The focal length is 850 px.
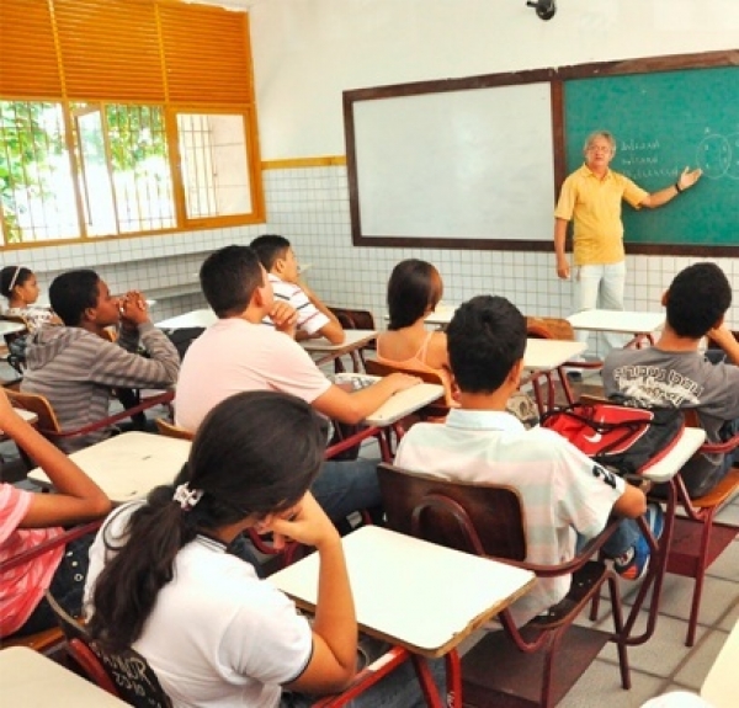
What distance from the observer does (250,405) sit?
131 centimetres

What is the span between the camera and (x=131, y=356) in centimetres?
325

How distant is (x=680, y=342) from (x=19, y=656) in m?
2.07

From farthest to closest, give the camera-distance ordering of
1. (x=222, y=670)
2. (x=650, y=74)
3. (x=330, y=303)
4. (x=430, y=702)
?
1. (x=330, y=303)
2. (x=650, y=74)
3. (x=430, y=702)
4. (x=222, y=670)

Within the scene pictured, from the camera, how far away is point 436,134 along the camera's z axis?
650 cm

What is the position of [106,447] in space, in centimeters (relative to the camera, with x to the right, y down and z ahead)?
(-80, 29, 259)

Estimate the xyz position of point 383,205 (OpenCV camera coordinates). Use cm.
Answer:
(12, -123, 702)

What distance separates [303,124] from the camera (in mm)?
7430

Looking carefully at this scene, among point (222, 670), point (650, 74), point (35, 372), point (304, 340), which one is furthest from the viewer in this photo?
point (650, 74)

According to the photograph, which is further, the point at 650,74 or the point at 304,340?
the point at 650,74

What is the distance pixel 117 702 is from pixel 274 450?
18.4 inches

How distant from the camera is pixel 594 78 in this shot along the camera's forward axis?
18.3 feet

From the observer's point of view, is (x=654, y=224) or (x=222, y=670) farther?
(x=654, y=224)

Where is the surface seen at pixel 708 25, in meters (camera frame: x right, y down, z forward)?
(2.02, -1.96, 5.07)

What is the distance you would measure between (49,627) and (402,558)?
912 millimetres

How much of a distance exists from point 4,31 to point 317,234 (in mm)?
2904

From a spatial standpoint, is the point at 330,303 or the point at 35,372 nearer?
the point at 35,372

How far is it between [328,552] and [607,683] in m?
1.36

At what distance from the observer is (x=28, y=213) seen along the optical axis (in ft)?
21.1

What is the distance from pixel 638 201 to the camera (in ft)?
18.0

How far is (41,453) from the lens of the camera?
1933 mm

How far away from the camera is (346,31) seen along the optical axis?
6.88 m

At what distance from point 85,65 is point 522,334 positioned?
5668 millimetres
